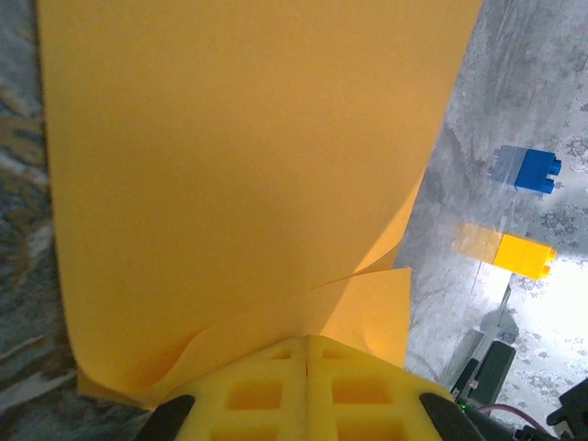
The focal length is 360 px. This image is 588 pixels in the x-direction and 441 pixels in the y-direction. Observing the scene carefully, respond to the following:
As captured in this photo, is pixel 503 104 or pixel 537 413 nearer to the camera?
pixel 503 104

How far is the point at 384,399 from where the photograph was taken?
67 millimetres

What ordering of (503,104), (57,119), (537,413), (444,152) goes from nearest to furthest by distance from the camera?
(57,119) → (444,152) → (503,104) → (537,413)

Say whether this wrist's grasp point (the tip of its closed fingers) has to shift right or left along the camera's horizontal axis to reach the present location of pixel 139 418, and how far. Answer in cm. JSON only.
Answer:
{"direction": "left", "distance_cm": 2.9}

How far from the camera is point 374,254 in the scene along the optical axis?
0.113 m

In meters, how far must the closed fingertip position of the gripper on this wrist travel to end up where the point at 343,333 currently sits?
0.020

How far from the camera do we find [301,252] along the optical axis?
8.3cm

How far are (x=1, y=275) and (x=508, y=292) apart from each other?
0.669m

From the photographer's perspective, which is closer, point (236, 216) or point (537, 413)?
point (236, 216)

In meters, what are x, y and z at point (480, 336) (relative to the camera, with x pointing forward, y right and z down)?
(0.462, 0.236, 0.149)

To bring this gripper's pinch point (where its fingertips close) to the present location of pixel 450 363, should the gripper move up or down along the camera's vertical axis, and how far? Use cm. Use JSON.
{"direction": "down", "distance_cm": 9.7}

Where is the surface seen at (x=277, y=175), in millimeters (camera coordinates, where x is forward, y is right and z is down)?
(69, -4, -9)

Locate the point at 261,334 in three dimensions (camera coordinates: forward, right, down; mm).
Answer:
(80, -8, 25)

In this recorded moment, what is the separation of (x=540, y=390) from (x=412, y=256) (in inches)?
26.52

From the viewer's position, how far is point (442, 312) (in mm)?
230

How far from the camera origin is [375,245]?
0.112m

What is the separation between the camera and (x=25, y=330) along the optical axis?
1.70 inches

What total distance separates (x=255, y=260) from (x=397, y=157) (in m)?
0.057

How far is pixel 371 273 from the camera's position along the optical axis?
11.4cm

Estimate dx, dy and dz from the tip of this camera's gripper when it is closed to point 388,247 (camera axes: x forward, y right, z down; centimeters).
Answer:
(2.7, 2.8, -2.6)

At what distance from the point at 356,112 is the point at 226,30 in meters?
0.040

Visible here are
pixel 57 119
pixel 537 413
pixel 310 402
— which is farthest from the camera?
pixel 537 413

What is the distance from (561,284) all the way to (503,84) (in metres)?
0.540

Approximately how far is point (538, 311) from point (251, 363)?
0.684 meters

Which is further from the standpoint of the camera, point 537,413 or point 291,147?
point 537,413

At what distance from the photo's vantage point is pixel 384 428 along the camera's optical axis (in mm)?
58

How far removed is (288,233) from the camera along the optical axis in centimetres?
7.7
